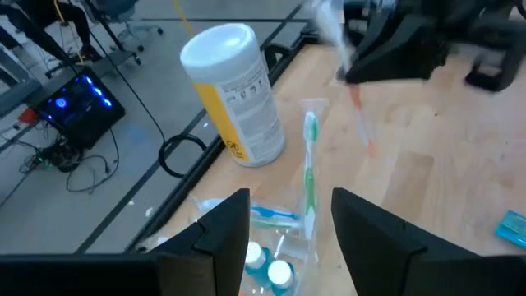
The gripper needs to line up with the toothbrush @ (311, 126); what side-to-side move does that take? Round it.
4 centimetres to the right.
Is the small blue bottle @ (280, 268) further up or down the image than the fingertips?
Down.
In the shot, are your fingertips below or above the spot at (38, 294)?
Above.
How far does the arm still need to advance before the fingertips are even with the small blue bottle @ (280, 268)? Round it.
11 centimetres.
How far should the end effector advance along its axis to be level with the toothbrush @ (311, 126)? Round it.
17 centimetres.
